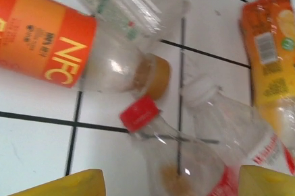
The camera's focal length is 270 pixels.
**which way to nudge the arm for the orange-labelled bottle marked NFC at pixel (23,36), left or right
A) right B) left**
B

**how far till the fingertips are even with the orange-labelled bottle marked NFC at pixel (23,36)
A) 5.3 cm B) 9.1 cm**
B

